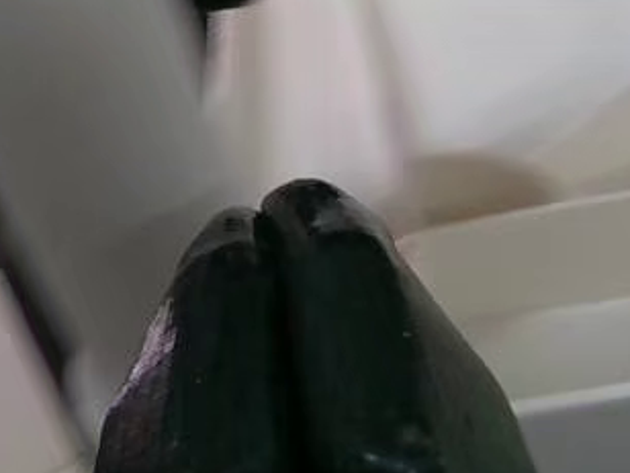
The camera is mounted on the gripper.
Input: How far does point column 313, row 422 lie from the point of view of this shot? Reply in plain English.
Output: It's about 63 millimeters away.
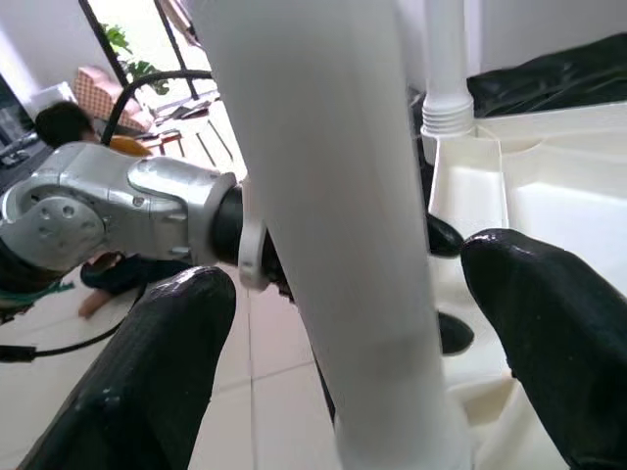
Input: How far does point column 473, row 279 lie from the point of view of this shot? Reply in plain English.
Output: It's about 96 millimeters away.
